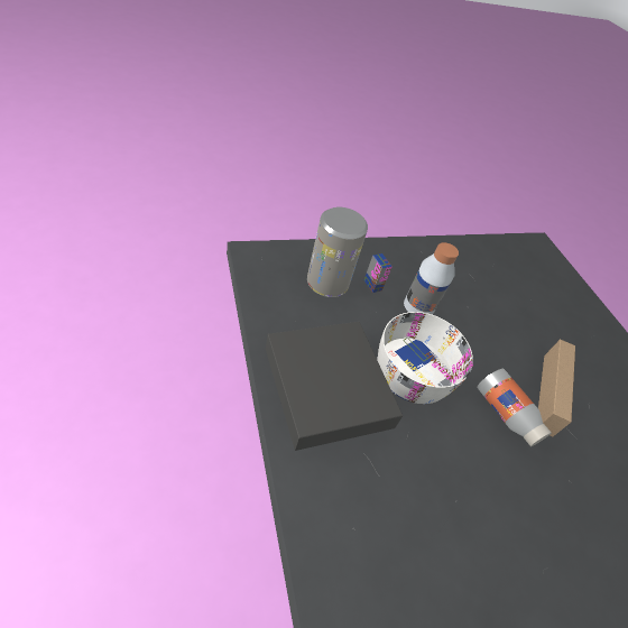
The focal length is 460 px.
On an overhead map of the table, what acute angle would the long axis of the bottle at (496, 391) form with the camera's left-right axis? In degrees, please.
63
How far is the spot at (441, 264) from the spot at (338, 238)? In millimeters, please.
148
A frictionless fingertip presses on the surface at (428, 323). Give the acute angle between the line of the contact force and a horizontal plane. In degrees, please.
5
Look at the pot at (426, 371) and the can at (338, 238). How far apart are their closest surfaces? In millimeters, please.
96
